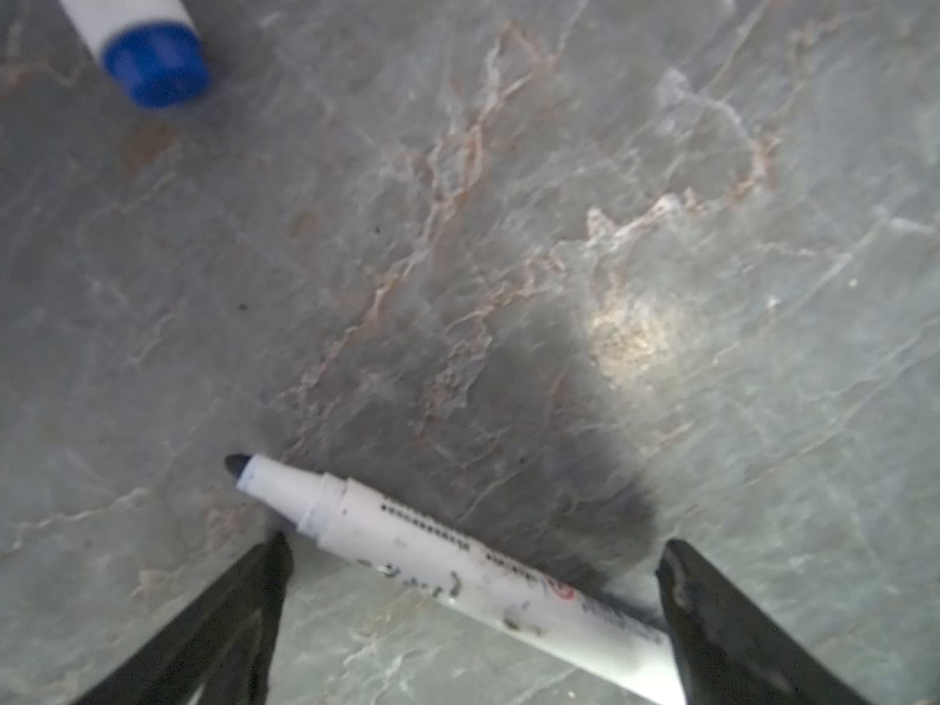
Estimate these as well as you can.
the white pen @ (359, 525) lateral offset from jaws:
2.0 centimetres to the left
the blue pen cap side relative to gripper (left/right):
left
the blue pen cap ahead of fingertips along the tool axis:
0.8 centimetres
